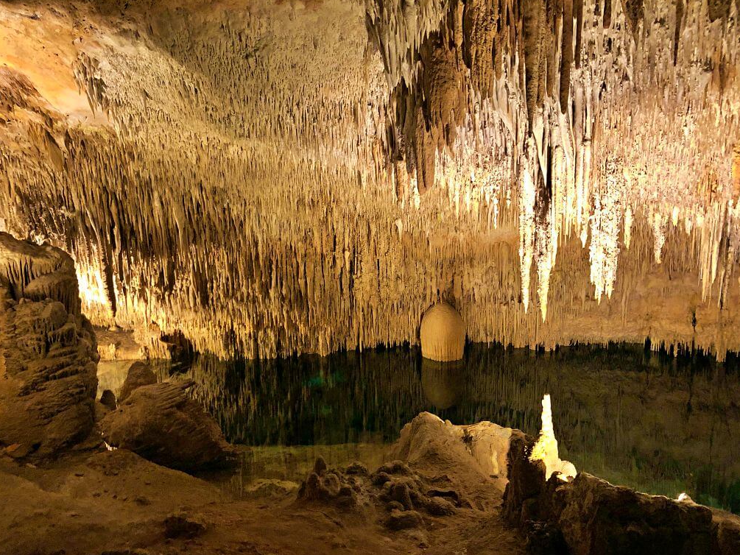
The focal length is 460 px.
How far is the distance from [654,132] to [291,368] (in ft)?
27.2

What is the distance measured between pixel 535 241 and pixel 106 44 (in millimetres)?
4900

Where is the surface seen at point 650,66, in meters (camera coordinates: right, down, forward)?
(2.54, -1.91, 4.10)

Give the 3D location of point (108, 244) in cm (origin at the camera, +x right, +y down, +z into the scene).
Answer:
(-499, -63, 872)

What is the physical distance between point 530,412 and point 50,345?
764 centimetres

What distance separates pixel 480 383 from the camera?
10.0 metres

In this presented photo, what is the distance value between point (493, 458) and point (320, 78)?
14.8 ft

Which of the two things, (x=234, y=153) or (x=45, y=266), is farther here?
(x=234, y=153)

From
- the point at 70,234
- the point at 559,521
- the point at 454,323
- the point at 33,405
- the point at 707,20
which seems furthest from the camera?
the point at 454,323

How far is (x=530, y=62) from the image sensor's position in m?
3.46

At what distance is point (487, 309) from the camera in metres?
12.0

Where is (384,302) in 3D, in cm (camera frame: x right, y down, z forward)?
(38, 62, 1152)

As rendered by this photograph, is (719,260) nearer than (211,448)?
No

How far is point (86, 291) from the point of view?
920 cm

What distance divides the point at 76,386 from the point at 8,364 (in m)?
0.61

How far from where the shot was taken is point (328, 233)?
10.0 metres

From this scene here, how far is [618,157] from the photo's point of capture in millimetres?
6104

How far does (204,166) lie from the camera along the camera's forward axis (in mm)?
7166

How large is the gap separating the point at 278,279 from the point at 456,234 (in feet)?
14.0

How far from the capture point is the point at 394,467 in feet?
13.8

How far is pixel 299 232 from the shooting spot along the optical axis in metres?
9.74

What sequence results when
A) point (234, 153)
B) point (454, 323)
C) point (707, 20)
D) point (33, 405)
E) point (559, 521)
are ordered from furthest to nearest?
point (454, 323) → point (234, 153) → point (33, 405) → point (707, 20) → point (559, 521)

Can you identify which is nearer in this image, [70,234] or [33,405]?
[33,405]
